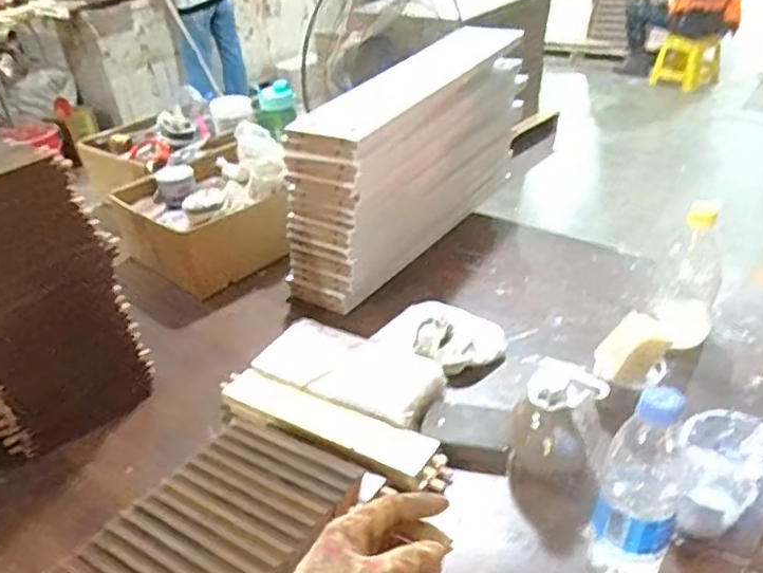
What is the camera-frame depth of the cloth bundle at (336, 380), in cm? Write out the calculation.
Opposite edges: (272, 341), (436, 400)
Real size parallel to the image plane ≈ 22.5 cm
Size in pixels = sqrt((436 - 272)^2 + (400 - 341)^2) = 174 px
Focal length ≈ 650 px
Depth = focal length * real size / size in pixels = 650 * 22.5 / 174 = 84.1 cm
